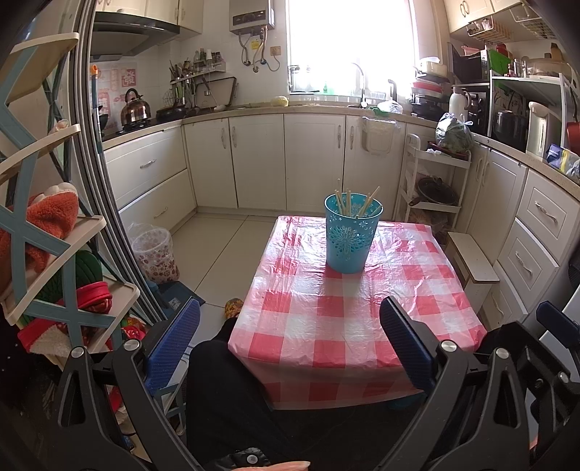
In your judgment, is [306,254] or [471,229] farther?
[471,229]

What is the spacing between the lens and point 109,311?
0.998 ft

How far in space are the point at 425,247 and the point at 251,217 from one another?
1.290m

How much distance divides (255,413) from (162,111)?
1.847m

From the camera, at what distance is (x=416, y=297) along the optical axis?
43.2 centimetres

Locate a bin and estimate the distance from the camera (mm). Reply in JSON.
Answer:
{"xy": [156, 254], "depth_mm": 931}

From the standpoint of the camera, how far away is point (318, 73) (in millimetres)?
1487

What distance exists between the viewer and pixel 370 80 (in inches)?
56.26

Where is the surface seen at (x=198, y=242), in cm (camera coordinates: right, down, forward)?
(-60.5, 4.7, 141.4)

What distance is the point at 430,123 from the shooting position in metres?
1.021

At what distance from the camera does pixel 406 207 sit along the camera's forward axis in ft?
3.845

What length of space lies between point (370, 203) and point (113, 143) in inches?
46.98

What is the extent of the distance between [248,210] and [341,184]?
70.7cm

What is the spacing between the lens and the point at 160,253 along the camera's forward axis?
3.110 ft

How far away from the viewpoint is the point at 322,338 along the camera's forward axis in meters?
0.368

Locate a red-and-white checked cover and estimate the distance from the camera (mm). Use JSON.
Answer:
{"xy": [363, 319], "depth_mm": 401}

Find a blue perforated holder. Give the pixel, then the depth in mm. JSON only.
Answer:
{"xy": [351, 236], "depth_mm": 451}

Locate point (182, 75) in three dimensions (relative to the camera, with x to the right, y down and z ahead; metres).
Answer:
(-0.958, -1.442, 1.451)

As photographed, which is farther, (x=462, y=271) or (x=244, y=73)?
(x=244, y=73)

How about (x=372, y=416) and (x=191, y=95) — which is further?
(x=191, y=95)
